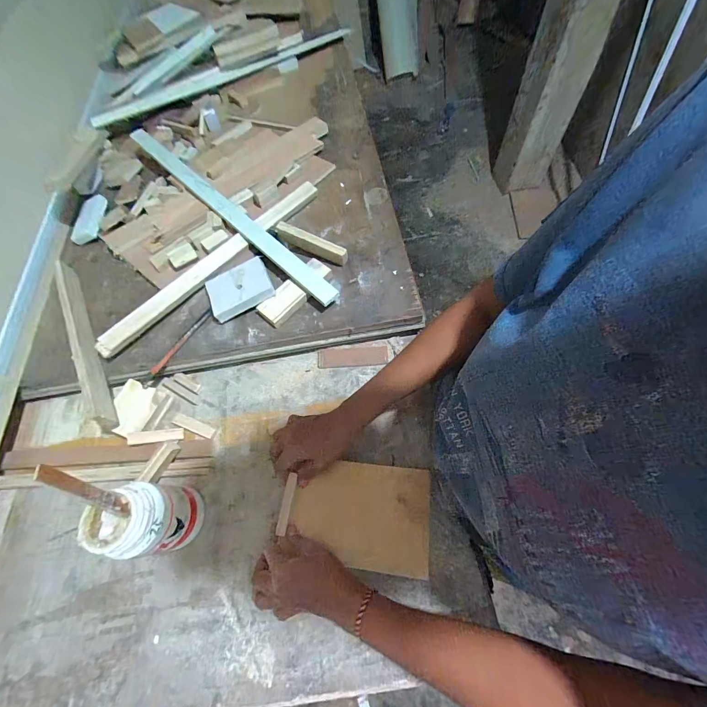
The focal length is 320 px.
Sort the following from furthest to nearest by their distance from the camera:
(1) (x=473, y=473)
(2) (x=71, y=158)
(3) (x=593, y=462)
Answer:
(2) (x=71, y=158), (1) (x=473, y=473), (3) (x=593, y=462)

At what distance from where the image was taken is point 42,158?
1.079 meters

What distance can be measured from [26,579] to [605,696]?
26.15 inches

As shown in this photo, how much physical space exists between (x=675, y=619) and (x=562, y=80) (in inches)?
78.20

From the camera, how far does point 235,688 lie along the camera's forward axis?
1.215 feet

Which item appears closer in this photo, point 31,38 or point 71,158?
point 71,158

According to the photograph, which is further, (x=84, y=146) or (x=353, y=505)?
(x=84, y=146)

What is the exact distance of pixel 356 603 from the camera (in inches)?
12.20

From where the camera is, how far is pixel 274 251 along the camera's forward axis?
0.561 m

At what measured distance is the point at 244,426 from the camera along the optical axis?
0.509 meters

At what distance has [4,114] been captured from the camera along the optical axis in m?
0.988

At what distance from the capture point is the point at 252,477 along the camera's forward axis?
0.477m

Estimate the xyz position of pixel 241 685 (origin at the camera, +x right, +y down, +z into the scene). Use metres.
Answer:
(-0.130, 0.385, 0.371)

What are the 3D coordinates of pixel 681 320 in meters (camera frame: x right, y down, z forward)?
(0.173, -0.017, 0.172)

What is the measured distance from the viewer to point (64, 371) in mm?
587

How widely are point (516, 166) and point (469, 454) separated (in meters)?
1.988

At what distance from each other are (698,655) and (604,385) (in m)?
0.130

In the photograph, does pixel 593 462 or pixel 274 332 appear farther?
pixel 274 332

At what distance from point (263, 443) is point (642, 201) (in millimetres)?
488

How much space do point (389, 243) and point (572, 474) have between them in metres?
0.465

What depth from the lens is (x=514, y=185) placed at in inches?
73.18

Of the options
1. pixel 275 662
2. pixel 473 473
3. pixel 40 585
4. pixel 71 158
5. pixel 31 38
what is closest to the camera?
pixel 473 473

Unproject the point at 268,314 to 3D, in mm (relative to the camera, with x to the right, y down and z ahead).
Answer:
(-136, -61, 519)
